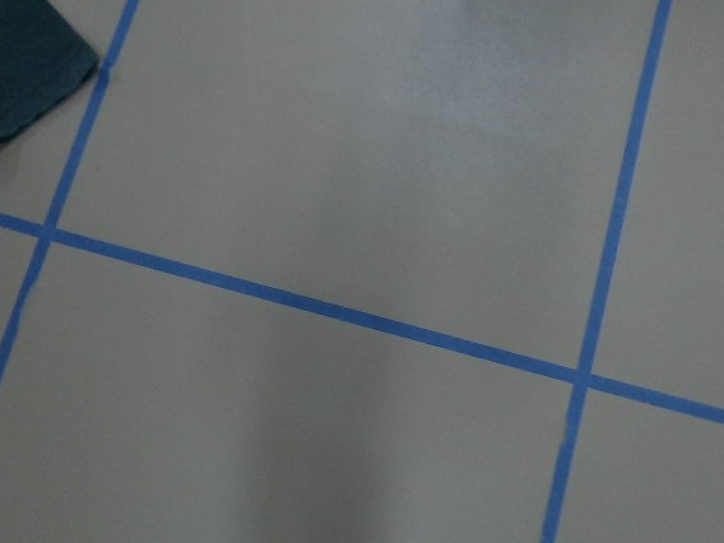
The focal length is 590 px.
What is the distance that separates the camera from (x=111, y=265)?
435mm

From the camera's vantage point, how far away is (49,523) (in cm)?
41.2

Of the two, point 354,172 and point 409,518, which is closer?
point 409,518

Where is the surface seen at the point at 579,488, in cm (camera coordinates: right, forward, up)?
(14.6, 39.6, -14.6)

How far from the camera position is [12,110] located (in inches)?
17.84

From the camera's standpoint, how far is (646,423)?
399 millimetres

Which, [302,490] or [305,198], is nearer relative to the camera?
[302,490]

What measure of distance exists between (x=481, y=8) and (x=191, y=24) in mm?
224

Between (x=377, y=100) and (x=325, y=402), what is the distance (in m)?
0.225

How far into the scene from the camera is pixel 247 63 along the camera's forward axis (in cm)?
45.1

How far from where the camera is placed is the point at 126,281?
1.419ft

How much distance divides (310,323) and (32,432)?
0.209 m

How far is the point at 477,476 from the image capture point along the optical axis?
0.401m

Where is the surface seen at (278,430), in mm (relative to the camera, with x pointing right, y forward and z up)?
(-58, 412, -110)

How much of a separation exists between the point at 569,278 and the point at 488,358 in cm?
8.1

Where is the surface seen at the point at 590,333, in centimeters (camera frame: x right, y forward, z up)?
(16.0, 40.9, -4.3)

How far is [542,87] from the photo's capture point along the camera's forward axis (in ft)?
1.426

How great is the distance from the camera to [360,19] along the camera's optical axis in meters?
0.450

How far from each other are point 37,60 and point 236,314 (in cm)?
25.5

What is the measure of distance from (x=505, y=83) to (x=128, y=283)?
31.5 centimetres
